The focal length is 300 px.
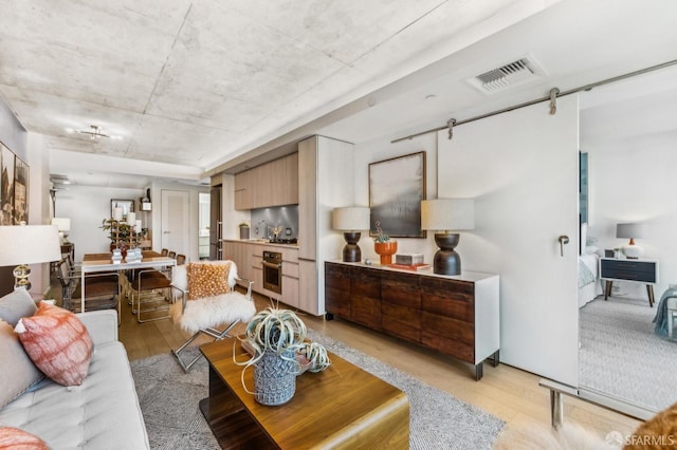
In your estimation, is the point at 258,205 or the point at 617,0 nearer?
the point at 617,0

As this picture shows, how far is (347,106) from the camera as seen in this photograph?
3156 mm

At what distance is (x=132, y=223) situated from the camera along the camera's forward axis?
5.04m

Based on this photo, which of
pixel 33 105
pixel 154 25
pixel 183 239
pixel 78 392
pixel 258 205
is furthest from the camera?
pixel 183 239

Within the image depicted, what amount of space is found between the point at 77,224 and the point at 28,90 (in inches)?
305

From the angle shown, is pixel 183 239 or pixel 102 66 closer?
pixel 102 66

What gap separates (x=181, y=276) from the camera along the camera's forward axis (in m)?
2.96

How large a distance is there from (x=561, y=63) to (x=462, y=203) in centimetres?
121

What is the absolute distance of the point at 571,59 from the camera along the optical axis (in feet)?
6.76

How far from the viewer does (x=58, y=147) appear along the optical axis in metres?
5.26

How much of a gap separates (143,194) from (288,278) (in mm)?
8070

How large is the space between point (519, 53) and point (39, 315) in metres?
3.23

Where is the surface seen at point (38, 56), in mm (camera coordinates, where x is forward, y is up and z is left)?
(2479, 1381, 2454)

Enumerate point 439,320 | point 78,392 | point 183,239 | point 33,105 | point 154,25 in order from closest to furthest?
point 78,392
point 154,25
point 439,320
point 33,105
point 183,239

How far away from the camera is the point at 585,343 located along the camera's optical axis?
292 cm

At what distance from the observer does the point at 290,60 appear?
2.57 metres

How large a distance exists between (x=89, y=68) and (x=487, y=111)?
11.8ft

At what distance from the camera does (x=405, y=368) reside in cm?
264

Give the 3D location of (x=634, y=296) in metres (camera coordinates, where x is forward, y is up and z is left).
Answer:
(3.46, -0.82, -3.38)

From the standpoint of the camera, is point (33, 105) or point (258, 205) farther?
point (258, 205)

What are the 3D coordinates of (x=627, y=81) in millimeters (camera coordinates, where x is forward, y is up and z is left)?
(2160, 1022, -2063)

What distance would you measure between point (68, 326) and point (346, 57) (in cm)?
262

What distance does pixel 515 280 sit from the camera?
267 cm
